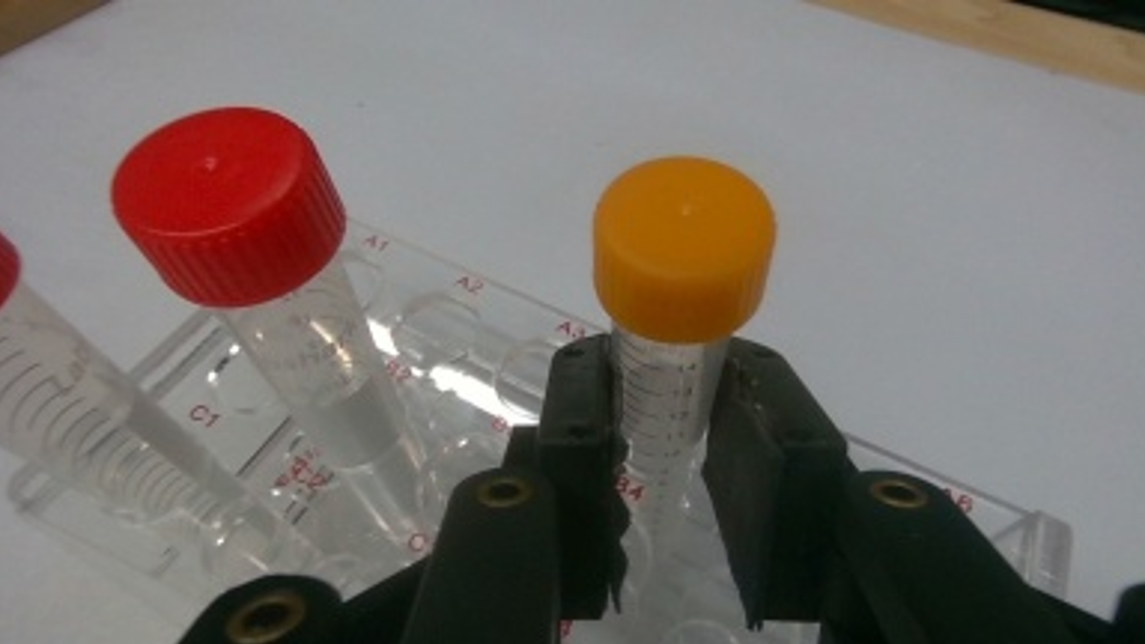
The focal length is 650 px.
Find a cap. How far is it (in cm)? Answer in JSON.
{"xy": [228, 210], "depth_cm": 6.4}
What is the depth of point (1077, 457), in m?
0.187
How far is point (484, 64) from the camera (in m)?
0.294
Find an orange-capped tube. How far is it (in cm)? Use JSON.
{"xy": [684, 216], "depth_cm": 5.9}
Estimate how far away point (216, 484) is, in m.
0.113
